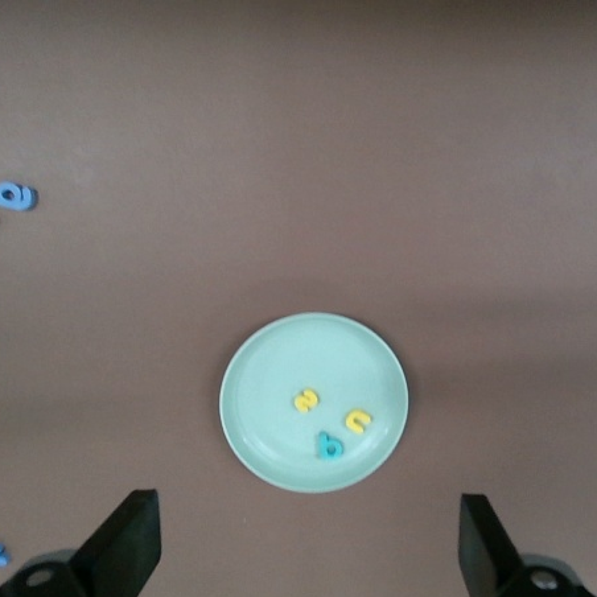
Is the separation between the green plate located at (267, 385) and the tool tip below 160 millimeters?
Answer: No
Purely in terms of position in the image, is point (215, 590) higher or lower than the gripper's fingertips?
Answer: Lower
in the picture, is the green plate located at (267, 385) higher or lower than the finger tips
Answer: Higher
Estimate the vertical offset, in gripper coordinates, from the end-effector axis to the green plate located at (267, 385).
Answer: Down: 56 millimeters
